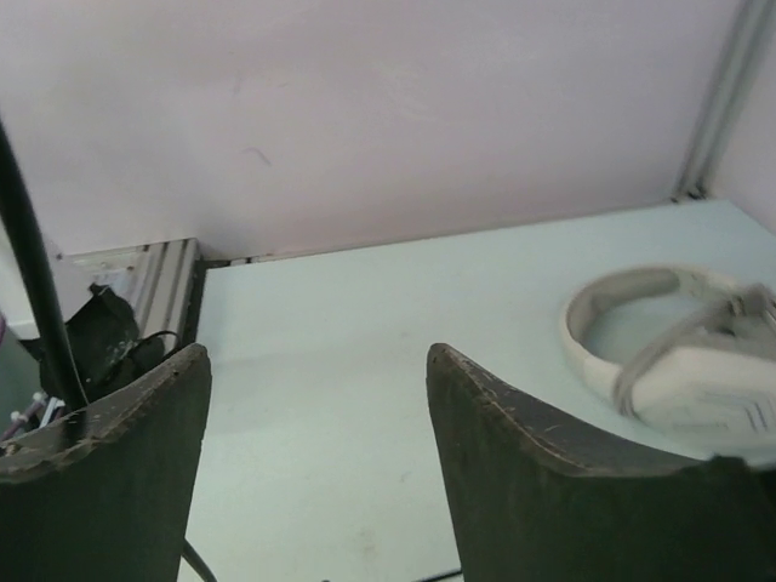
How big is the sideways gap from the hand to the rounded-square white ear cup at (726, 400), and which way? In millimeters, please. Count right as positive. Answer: +301
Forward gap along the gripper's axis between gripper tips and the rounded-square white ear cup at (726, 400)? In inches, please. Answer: 3.8
